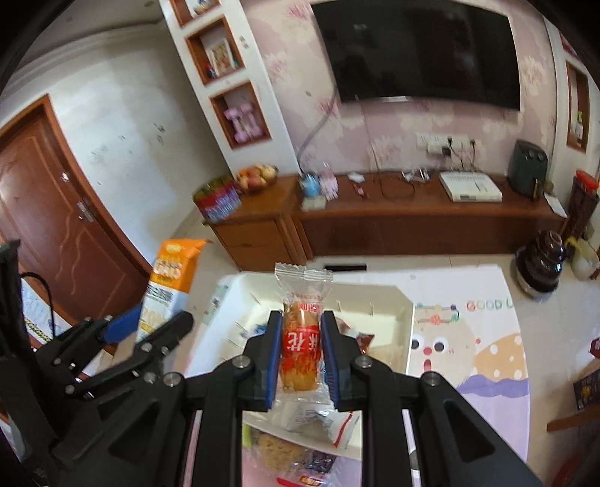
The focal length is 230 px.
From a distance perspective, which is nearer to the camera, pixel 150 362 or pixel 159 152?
pixel 150 362

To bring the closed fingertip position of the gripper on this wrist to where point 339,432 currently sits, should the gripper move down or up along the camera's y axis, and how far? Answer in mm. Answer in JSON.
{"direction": "down", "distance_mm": 180}

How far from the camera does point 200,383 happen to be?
0.07 m

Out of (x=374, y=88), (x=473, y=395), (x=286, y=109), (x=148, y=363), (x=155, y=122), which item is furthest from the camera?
(x=155, y=122)

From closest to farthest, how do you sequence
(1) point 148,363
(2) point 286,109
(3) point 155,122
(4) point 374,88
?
(1) point 148,363, (4) point 374,88, (2) point 286,109, (3) point 155,122

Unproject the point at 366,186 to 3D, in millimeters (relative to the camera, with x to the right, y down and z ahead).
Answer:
(373, -404, 1213)

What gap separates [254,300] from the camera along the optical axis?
1.517ft

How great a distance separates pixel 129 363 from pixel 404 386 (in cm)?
13.4

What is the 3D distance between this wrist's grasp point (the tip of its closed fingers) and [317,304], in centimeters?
1.9

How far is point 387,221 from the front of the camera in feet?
3.59

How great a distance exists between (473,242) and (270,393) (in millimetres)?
1369

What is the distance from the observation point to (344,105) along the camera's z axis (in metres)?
1.04

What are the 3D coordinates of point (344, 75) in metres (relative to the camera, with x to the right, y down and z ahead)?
(0.221, -0.916, 0.868)

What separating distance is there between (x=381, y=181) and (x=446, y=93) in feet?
2.17

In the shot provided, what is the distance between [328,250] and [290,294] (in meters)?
1.27

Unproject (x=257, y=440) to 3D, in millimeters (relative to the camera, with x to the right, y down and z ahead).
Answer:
(-65, 272, 257)

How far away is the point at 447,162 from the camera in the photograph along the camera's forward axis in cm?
109.9

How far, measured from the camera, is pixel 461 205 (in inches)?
35.95

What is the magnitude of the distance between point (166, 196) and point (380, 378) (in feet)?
8.14

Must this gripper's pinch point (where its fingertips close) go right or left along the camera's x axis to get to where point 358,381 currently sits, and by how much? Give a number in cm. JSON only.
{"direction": "right", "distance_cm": 1.8}

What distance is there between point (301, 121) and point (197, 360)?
129.8 centimetres

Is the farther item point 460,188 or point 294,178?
point 294,178

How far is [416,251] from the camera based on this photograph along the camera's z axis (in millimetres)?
1196

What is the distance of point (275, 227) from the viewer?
3.735ft

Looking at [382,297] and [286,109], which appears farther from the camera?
[286,109]

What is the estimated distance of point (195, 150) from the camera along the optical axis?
2.29 metres

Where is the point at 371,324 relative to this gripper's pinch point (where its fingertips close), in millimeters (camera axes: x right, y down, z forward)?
(120, 79, 243)
